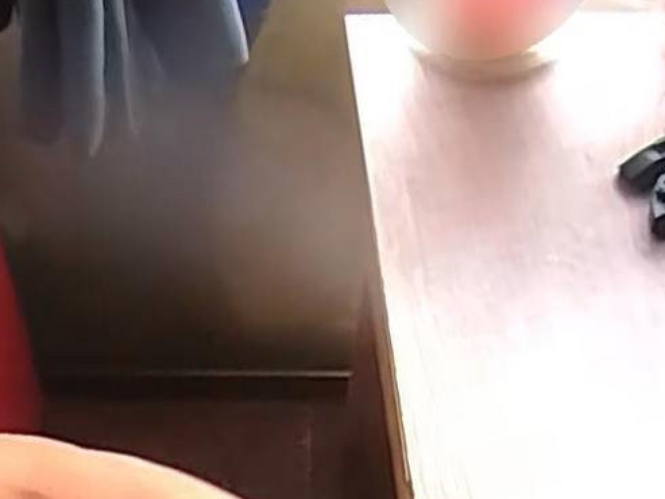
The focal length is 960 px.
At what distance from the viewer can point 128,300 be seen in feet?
4.208

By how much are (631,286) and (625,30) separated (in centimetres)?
21.7

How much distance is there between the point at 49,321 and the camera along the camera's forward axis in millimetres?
1299

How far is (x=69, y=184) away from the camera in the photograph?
1.189 meters

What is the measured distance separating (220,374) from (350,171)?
365 millimetres

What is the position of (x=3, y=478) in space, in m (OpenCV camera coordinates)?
(-0.122, 0.084, 0.355)

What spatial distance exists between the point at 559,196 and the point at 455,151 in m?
0.071

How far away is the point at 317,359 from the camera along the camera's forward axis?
4.273 ft

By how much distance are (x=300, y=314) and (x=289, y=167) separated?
222 mm

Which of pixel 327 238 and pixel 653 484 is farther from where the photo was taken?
pixel 327 238

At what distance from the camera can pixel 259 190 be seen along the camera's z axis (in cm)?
117.1

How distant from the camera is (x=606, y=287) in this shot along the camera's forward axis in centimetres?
52.3

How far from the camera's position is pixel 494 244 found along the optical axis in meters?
0.547

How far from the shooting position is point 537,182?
0.581 meters

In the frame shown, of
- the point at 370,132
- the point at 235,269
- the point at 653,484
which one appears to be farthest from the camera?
the point at 235,269

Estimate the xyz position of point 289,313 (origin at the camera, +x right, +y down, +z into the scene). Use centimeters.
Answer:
(-5.8, 8.3, 127.5)

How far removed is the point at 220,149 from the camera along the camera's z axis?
1156mm

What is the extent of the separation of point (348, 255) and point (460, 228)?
661 millimetres

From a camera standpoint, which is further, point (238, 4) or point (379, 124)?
point (238, 4)

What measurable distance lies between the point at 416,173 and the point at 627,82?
16.4 cm

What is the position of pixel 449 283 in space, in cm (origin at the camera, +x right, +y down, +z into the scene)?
(6.4, 1.8, 53.2)

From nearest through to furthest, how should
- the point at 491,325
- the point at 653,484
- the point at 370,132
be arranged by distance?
1. the point at 653,484
2. the point at 491,325
3. the point at 370,132

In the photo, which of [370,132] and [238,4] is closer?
[370,132]
